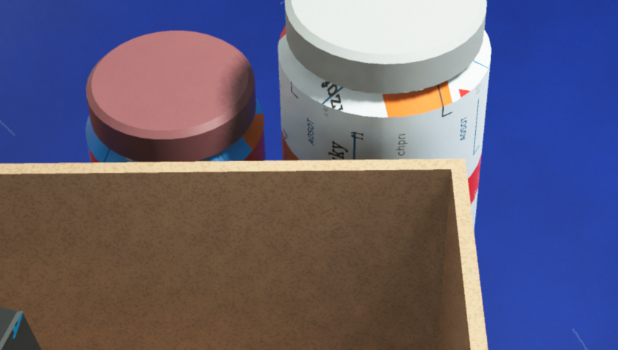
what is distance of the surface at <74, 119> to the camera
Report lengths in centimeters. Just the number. 60.1
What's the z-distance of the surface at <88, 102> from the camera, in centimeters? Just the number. 45.1
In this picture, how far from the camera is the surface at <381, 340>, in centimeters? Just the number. 45.2
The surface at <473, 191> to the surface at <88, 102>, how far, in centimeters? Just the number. 13.0
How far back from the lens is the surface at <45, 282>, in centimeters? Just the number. 43.3
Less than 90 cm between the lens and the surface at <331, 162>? yes
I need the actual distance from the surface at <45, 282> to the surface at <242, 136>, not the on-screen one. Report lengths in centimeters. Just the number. 8.1
